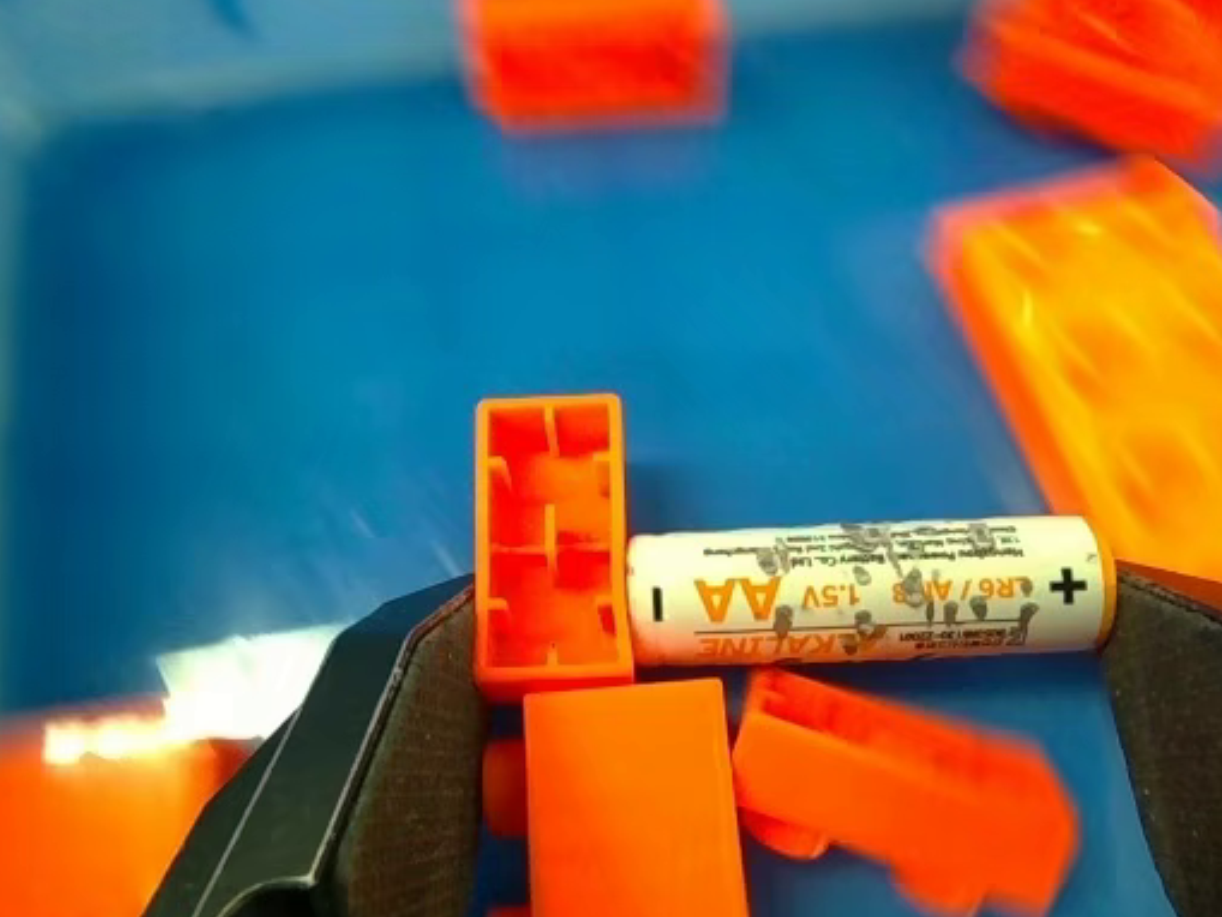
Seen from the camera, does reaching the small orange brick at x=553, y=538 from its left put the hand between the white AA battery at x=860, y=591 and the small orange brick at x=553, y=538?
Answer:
no
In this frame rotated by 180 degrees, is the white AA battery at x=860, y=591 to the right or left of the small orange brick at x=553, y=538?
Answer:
left
